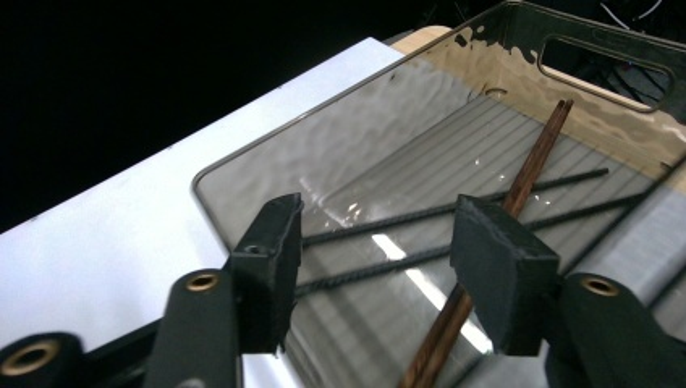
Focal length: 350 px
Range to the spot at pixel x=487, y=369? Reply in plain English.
Its depth is about 174 millimetres.
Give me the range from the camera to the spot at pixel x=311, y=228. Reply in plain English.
Close to 249 millimetres.
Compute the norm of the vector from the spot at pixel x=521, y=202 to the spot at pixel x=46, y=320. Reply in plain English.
Roughly 330 millimetres.
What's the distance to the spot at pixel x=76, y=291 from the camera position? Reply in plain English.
253 millimetres, roughly.
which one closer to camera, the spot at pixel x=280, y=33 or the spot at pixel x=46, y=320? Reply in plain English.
The closer one is the spot at pixel x=46, y=320.
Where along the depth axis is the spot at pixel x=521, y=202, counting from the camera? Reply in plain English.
I'd estimate 220 millimetres.
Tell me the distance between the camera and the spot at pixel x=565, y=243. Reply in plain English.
208 millimetres.
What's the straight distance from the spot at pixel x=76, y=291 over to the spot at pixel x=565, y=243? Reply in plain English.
I get 331 millimetres.
